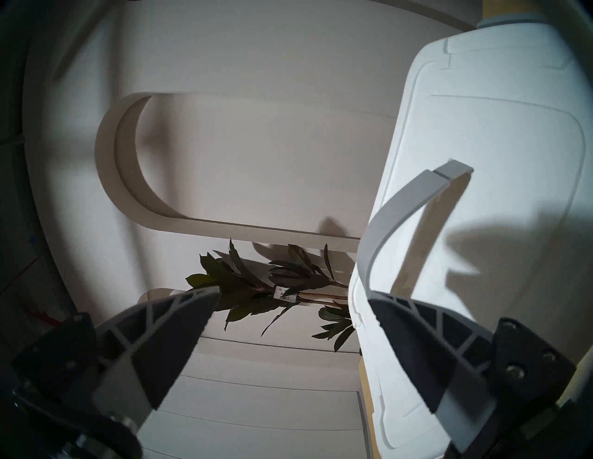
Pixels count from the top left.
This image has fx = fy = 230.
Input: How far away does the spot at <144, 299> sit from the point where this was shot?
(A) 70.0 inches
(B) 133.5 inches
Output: A
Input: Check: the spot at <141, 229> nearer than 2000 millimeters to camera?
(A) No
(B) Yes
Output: B
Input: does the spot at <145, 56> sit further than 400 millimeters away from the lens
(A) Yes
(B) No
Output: A
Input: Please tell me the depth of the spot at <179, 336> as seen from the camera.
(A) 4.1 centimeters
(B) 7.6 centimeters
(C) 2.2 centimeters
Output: B
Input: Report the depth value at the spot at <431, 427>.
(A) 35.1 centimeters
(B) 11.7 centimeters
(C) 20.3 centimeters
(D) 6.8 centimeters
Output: B
